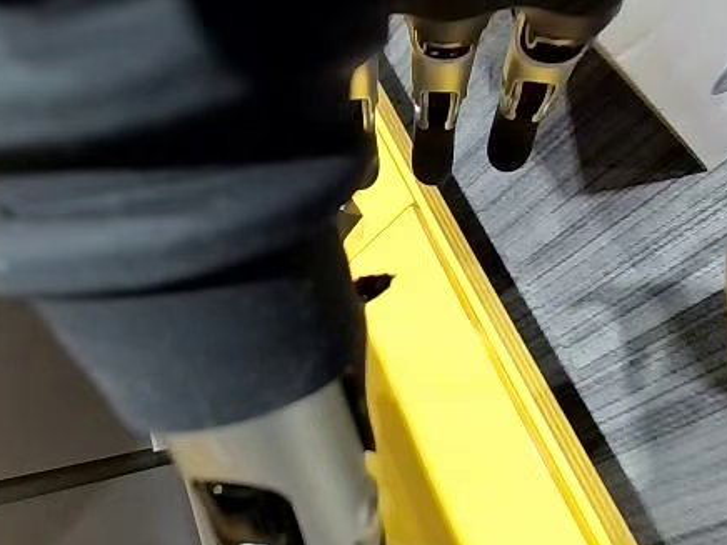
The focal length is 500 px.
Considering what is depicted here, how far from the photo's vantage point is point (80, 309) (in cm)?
6.3

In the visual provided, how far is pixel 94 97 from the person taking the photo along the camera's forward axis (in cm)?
4.8

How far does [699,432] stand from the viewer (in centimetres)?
49.0

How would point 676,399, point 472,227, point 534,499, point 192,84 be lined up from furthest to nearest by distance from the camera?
point 472,227, point 676,399, point 534,499, point 192,84

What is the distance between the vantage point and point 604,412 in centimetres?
55.6

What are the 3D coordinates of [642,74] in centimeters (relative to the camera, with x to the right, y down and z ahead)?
(15.7, -11.2, 27.1)

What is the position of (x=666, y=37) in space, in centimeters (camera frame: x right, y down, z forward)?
(15.6, -12.1, 24.6)

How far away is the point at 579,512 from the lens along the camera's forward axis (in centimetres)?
40.6

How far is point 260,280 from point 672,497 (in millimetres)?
605

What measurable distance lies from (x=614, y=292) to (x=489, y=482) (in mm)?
258

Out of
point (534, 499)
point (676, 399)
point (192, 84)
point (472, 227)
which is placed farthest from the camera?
point (472, 227)

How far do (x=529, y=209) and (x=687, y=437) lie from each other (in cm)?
30.1

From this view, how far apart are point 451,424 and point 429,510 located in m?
0.086

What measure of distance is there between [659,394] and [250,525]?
55.4 centimetres

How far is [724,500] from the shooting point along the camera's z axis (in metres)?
0.476

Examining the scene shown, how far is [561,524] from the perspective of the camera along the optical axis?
393mm

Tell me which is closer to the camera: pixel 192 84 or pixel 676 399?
pixel 192 84

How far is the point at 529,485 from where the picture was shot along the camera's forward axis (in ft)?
1.354

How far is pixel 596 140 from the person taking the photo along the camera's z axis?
1.819 ft

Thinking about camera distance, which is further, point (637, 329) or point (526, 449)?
point (637, 329)

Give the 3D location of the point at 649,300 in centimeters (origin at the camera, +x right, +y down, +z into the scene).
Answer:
(30.5, 3.1, 51.9)

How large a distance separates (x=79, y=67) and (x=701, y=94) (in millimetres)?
380
